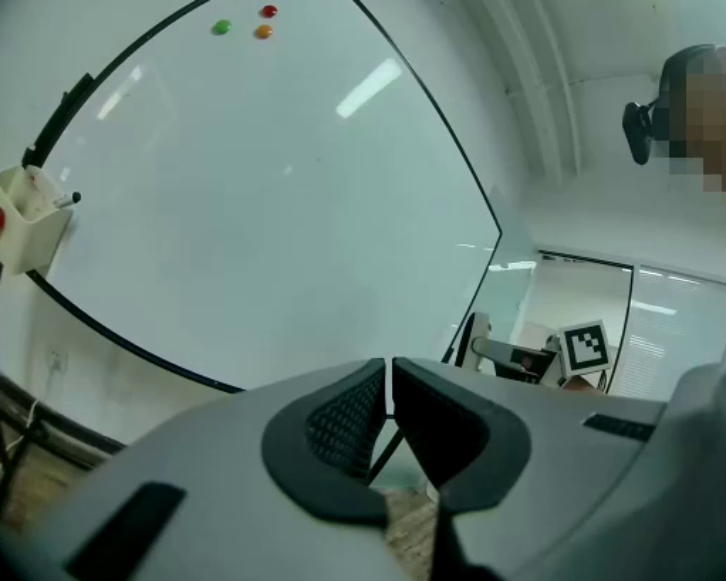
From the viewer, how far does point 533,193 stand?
69.97 inches

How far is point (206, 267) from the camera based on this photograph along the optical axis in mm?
324

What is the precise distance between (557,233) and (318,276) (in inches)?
87.95

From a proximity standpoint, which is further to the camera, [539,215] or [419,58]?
[539,215]

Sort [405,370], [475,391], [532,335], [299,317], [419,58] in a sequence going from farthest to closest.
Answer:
[532,335] → [419,58] → [299,317] → [405,370] → [475,391]

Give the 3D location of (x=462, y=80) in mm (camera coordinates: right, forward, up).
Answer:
(649, 937, 1404)

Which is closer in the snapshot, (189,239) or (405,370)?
(405,370)

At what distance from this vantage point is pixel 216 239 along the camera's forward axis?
1.051ft

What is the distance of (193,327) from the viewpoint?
336mm

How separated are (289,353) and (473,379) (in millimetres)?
432

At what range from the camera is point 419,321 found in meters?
0.663

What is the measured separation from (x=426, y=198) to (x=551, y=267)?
381.8 centimetres

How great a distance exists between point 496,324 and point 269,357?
144.7 cm

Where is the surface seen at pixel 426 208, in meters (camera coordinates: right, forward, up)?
(0.178, 0.553, 0.229)

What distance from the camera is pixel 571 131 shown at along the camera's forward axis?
1161 mm

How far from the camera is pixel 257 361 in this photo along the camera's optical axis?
418 millimetres

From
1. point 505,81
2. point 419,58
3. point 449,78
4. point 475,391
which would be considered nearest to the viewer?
point 475,391

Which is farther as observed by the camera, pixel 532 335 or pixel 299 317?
pixel 532 335

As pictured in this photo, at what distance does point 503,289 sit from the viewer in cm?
129.9

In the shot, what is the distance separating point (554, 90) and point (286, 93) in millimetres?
2375

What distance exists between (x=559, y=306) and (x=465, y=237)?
3.366m

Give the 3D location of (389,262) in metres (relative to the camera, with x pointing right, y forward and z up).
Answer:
(0.068, 0.534, 0.071)

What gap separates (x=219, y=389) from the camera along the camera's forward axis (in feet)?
1.289
